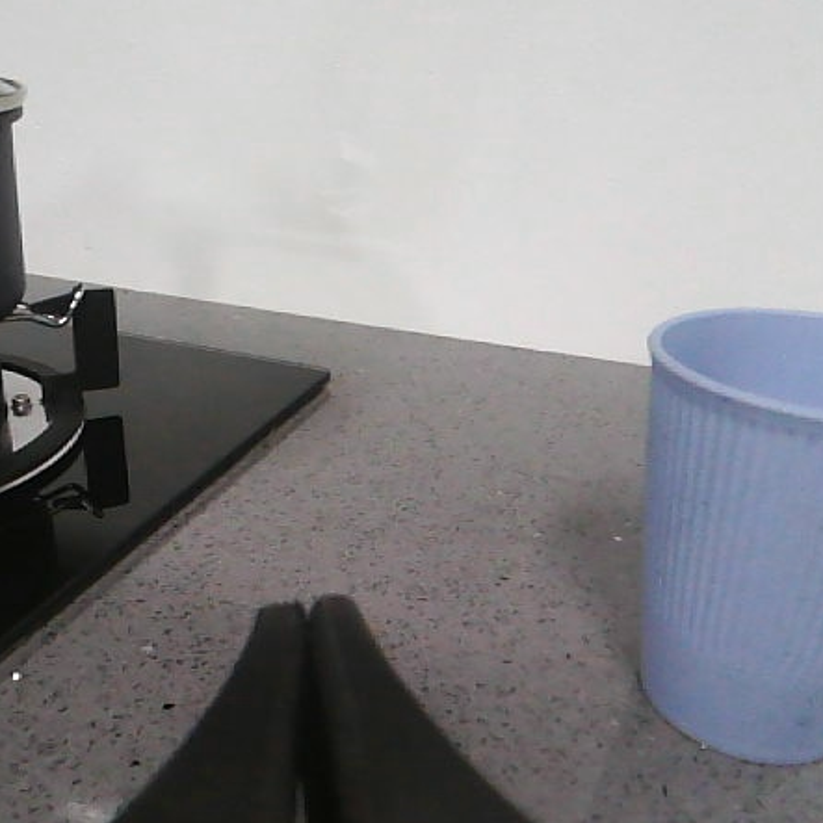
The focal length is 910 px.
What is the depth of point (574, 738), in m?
0.26
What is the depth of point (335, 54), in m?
0.54
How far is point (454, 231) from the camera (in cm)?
54.6
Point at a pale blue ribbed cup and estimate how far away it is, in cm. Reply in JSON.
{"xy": [775, 506], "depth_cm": 20.8}
